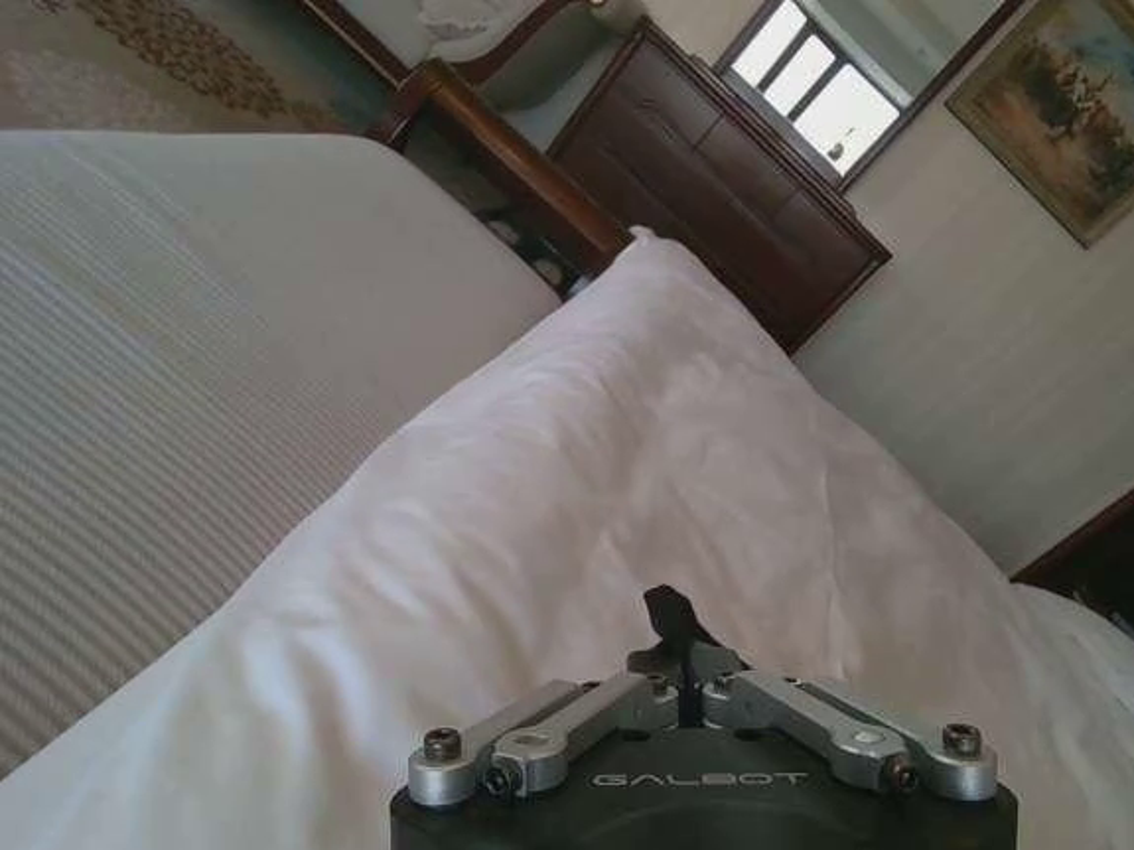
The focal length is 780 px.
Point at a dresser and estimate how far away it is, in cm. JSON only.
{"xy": [667, 148], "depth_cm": 267.0}
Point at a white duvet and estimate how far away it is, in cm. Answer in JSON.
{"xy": [641, 444], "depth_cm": 66.9}
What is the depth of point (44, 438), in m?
0.471
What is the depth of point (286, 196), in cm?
90.6
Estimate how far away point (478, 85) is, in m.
2.437
